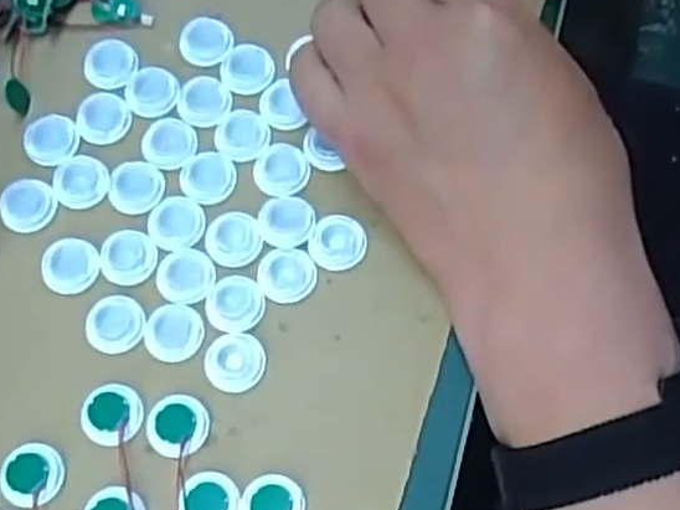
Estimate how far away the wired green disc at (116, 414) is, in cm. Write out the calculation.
Endpoints: (80, 414), (144, 414)
True size ≈ 2.4 cm
Size in the image = 144 - 80 = 64 px
Focal length ≈ 840 px
Depth = focal length * true size / size in the image = 840 * 2.4 / 64 = 31.5 cm
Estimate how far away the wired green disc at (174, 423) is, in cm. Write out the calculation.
Endpoints: (146, 427), (209, 426)
True size ≈ 2.4 cm
Size in the image = sqrt((209 - 146)^2 + (427 - 426)^2) = 63 px
Depth = focal length * true size / size in the image = 840 * 2.4 / 63 = 32.0 cm
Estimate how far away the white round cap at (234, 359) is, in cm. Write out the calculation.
Endpoints: (203, 363), (266, 363)
True size ≈ 2.4 cm
Size in the image = 266 - 203 = 63 px
Depth = focal length * true size / size in the image = 840 * 2.4 / 63 = 32.0 cm
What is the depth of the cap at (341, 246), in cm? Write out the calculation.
Endpoints: (307, 242), (368, 242)
True size ≈ 2.4 cm
Size in the image = 368 - 307 = 61 px
Depth = focal length * true size / size in the image = 840 * 2.4 / 61 = 33.0 cm
